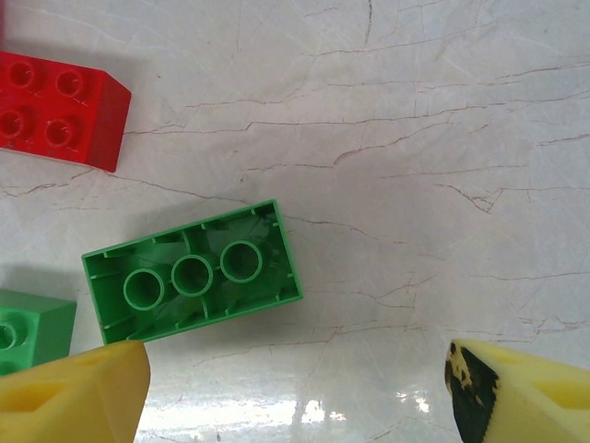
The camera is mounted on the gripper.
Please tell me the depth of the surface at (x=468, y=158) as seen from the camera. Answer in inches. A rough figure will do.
Looks like 5 inches.

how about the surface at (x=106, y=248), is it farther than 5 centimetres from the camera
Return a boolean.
true

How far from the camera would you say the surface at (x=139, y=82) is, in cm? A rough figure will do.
14 centimetres from the camera.

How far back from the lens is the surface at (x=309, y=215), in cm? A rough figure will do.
The depth is 13 centimetres.

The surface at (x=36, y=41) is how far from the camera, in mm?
The camera is 139 millimetres from the surface at (x=36, y=41).

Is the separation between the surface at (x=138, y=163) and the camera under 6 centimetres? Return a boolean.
false

